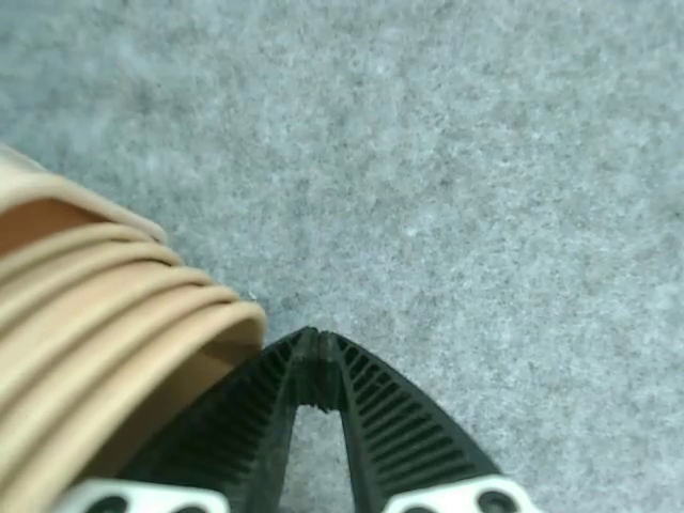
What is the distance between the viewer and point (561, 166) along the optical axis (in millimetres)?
150

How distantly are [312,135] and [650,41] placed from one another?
0.12 meters

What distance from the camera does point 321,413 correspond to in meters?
0.14

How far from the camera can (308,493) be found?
133mm

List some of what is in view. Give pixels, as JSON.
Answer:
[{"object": "cup rims", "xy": [97, 322]}]

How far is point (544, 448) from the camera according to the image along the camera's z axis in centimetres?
14.2

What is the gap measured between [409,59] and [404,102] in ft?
0.04

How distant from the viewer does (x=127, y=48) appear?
0.14 meters

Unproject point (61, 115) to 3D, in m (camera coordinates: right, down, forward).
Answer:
(-0.082, -0.039, 0.135)

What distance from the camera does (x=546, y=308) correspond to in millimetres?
146

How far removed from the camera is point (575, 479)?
142mm

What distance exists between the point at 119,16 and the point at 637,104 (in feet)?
0.52

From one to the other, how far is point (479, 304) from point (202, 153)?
0.09 metres

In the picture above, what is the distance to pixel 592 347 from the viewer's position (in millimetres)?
146

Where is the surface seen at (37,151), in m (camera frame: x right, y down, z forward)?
(-0.087, -0.029, 0.133)
